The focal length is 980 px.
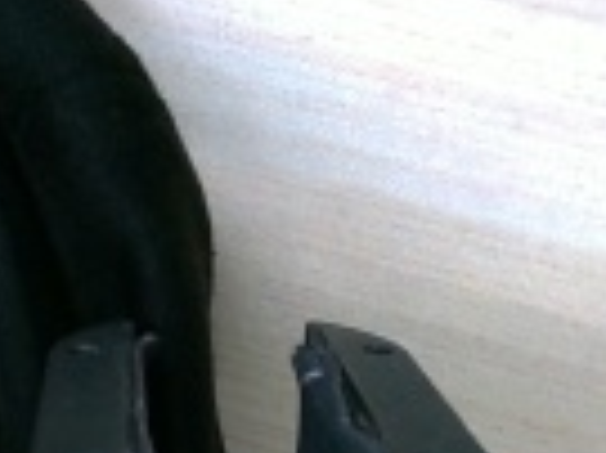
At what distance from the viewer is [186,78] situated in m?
0.179

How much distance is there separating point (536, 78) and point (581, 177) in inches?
0.72

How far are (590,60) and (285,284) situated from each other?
0.061 m

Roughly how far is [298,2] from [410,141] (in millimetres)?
33

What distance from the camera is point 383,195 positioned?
169 millimetres

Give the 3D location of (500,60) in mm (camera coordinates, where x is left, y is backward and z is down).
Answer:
(-31, -173, -27)

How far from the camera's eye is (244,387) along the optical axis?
0.532ft

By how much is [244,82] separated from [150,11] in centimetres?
2.3

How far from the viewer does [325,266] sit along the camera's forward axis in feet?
0.548

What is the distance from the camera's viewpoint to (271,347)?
16.3cm

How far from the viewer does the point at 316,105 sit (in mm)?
175

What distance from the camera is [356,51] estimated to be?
0.177 metres

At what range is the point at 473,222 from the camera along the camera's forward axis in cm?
16.7

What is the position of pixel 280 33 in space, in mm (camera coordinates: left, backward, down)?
(5, -179, -34)

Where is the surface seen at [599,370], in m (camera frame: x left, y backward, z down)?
(-0.045, -0.158, 0.023)

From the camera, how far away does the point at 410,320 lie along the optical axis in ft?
0.535

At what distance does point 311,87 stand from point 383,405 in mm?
97
